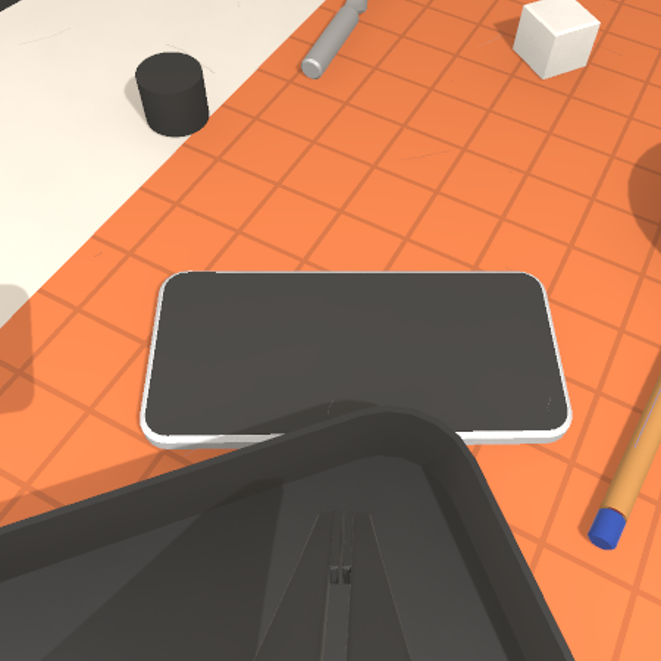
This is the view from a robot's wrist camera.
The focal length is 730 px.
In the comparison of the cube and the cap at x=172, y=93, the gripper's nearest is the cap.
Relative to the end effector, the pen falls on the right.
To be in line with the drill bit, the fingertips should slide 1.2 centimetres to the left.
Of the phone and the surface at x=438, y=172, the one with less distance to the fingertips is the phone.
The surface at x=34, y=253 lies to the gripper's left.
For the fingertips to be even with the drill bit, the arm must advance 26.2 centimetres.
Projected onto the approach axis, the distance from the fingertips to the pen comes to 7.1 centimetres.
